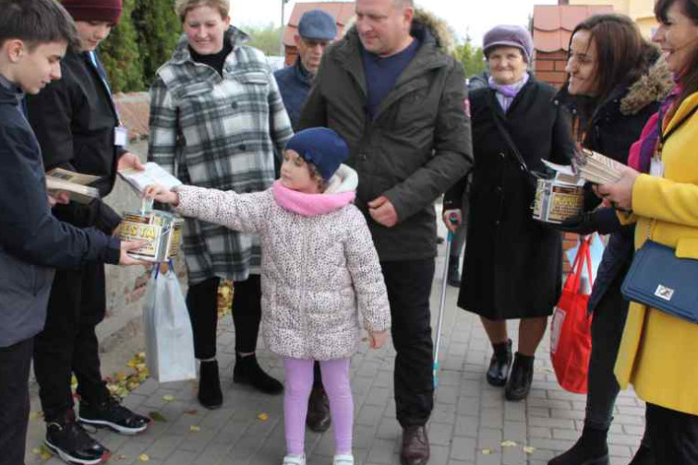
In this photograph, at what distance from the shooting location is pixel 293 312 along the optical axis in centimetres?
317

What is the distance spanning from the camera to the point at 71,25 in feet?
8.67

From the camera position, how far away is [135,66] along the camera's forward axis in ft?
19.4

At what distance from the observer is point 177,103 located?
381 centimetres

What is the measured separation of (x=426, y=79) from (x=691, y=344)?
154 centimetres

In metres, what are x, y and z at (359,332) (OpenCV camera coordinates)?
(0.05, 0.44, 3.31)

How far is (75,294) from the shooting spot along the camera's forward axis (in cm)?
332

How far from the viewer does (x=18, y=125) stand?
2.42 meters

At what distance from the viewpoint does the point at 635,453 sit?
363 centimetres

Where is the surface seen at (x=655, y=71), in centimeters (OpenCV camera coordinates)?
(129, -68, 320)

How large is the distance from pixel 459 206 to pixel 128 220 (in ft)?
7.37

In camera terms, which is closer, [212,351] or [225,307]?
[212,351]

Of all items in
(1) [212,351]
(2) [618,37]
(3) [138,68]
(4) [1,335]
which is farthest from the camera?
(3) [138,68]

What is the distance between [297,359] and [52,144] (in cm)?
136

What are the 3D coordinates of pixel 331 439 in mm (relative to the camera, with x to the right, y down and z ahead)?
(-86, 1043, 3796)

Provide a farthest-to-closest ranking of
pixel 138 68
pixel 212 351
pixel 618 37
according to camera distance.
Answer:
1. pixel 138 68
2. pixel 212 351
3. pixel 618 37

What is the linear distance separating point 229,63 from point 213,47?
117 mm

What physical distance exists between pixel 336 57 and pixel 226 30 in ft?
2.71

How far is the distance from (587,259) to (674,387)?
155 cm

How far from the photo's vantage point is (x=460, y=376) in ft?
15.5

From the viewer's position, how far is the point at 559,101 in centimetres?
381

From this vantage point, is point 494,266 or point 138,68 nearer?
point 494,266
